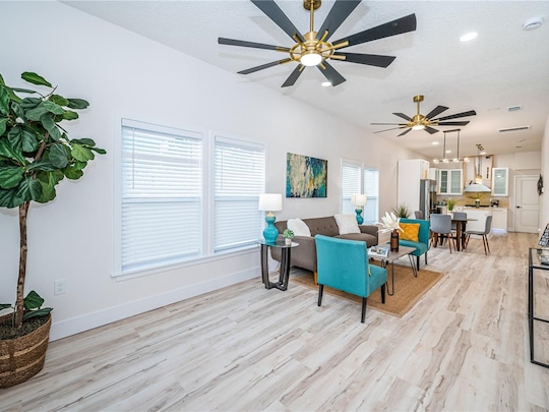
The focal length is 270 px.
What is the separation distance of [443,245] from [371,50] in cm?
587

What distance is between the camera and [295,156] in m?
4.90

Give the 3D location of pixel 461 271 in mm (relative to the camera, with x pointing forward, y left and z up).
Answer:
(4791, -3342, -1163)

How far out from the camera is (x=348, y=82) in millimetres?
4133

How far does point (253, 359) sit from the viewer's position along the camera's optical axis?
221 cm

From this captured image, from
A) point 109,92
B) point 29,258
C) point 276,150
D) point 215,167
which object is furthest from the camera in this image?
point 276,150

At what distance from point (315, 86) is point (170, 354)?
413 centimetres

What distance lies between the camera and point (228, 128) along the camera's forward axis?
12.5ft

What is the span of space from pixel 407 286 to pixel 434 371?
6.48ft

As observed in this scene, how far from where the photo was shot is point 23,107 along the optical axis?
179 centimetres

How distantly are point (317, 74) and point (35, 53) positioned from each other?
3.18 m

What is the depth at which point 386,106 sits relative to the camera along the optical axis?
202 inches

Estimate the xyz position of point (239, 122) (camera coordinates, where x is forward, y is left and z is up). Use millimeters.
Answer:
(3967, 522, 1245)

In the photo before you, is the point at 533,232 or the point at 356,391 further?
the point at 533,232

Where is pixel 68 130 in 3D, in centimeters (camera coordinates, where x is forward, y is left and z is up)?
(250, 194, 71)

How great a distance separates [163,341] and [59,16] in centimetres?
315

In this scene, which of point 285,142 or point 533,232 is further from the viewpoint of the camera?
point 533,232

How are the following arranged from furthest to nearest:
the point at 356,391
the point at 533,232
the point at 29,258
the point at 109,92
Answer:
the point at 533,232, the point at 109,92, the point at 29,258, the point at 356,391

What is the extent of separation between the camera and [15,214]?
2.25 meters

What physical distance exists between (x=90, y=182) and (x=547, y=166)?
26.8 ft

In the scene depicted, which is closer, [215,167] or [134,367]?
[134,367]

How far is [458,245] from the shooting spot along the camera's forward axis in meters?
6.49

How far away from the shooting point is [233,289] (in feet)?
12.3
